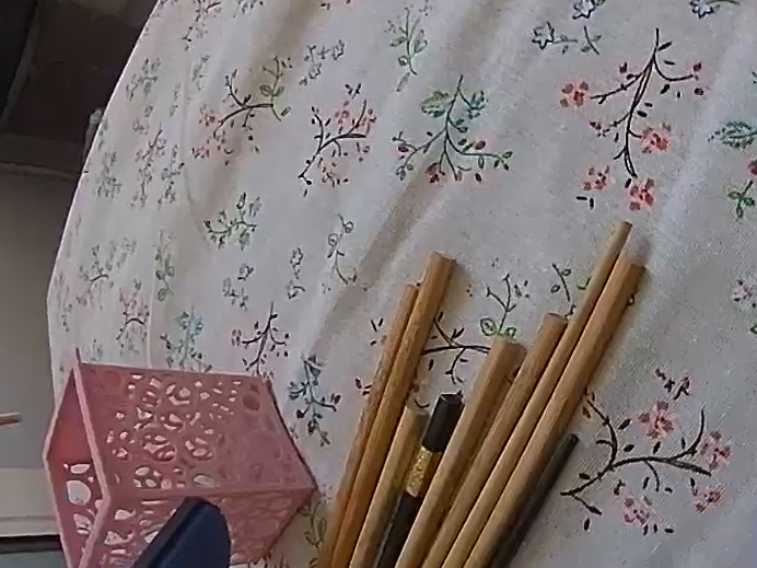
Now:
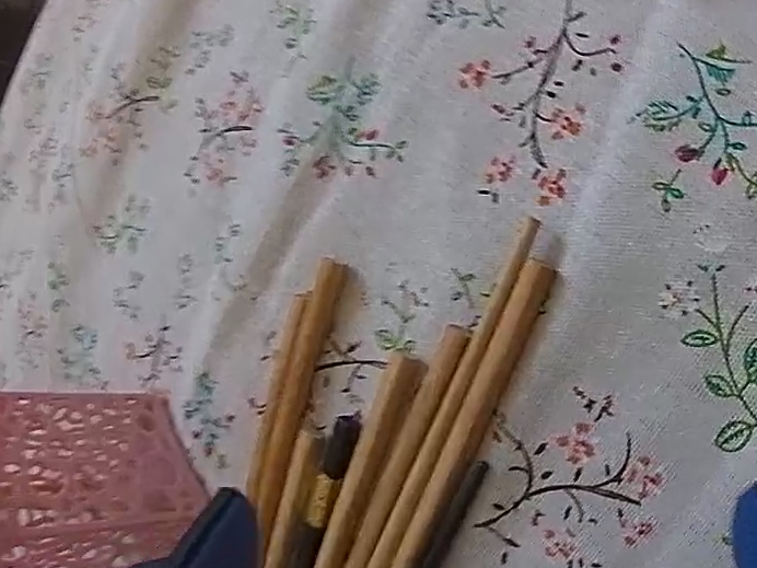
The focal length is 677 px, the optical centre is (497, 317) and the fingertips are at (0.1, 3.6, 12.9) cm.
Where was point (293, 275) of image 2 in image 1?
[404, 268]
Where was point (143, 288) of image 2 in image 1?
[253, 279]
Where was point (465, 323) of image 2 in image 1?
[562, 312]
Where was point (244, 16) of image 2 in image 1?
[356, 34]
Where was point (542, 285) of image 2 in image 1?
[631, 280]
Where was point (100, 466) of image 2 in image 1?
[206, 440]
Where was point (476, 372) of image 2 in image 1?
[570, 355]
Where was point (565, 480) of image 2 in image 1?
[644, 453]
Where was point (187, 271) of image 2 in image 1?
[298, 264]
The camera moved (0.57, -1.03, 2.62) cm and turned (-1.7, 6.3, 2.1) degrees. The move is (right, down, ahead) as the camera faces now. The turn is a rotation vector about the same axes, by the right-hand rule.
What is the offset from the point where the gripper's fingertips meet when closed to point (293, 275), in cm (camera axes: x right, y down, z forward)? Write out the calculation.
In image 1: (404, 268)
Lens distortion: too large to triangulate
Depth by eye ≈ 23.3 cm
Right of the camera ≈ -7.3 cm
Down from the camera ≈ -1.5 cm
Offset = (right, down, depth) − fingertips = (-7.3, -1.5, 23.3) − (0.1, 3.6, 12.9) = (-7.4, -5.1, 10.4) cm
Would closing now pinch that exact spot? no
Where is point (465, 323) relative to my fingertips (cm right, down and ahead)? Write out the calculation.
In image 1: (562, 312)
Lens distortion: small
Corrected for the turn = (562, 312) rotated by (1.7, -6.3, -2.1) degrees = (487, 291)
Parallax in y = 291 − 323 = -32 px
Pixels from centre = 291 − 317 = -26 px
Depth = (focal length × move down − pixels from centre × move ahead) / parallax = (677 × (-1.03) − (-26) × 2.62) / (-32) = (-697.31 − (-68.12)) / (-32) = -629.19 / (-32) = 19.7 cm
Right of the camera = (x − centre x) × depth / focal length = (465 − 497) × 19.7 / 677 = -0.9 cm
Down from the camera = (y − centre y) × depth / focal length = (323 − 317) × 19.7 / 677 = 0.2 cm
Offset = (right, down, depth) − fingertips = (-0.9, 0.2, 19.7) − (0.1, 3.6, 12.9) = (-1.0, -3.4, 6.8) cm
Would closing now pinch that exact spot? no
